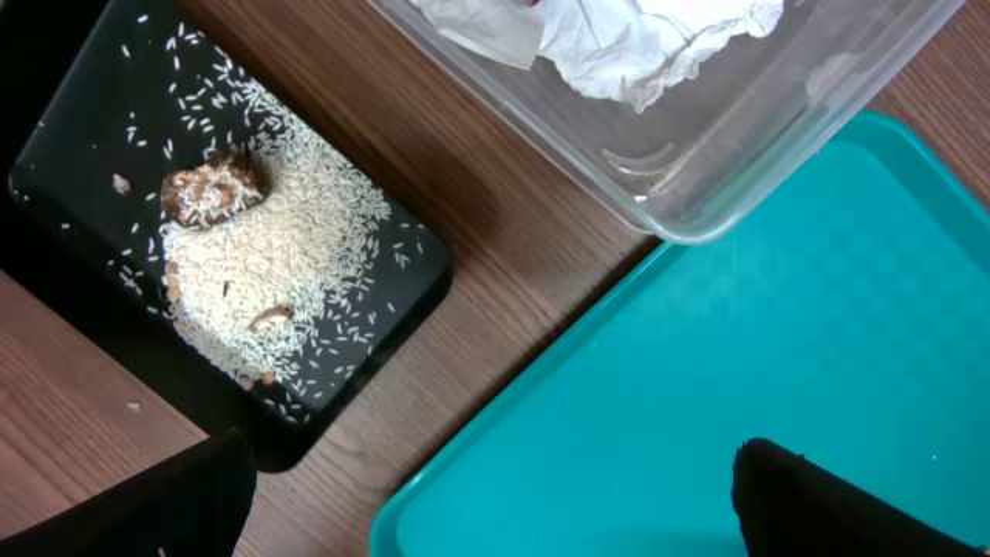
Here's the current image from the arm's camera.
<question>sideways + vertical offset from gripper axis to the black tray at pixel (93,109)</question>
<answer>Left by 24.8 centimetres; up by 3.2 centimetres</answer>
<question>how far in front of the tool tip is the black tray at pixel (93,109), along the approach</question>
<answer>25.0 centimetres</answer>
